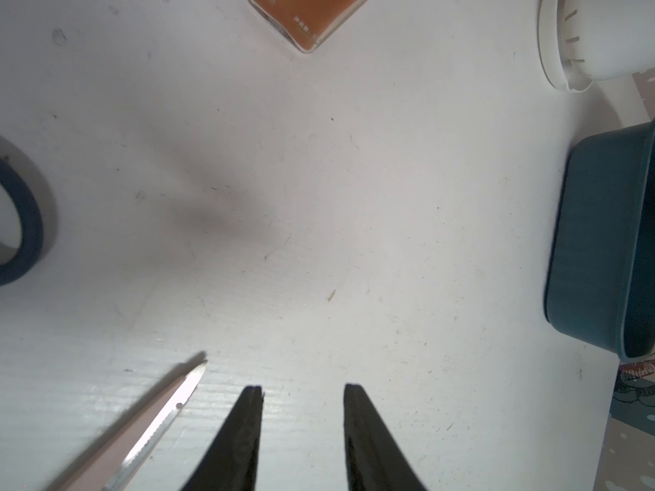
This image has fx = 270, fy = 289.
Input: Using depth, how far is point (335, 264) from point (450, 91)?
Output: Somewhere around 0.163 meters.
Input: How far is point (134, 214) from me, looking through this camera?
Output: 0.114 meters or so.
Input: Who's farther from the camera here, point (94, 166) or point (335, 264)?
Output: The more distant is point (335, 264).
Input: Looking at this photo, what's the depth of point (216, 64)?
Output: Estimated at 0.127 meters.
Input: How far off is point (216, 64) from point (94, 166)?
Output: Just about 0.070 meters.
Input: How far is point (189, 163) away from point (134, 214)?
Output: Straight line: 0.032 meters.
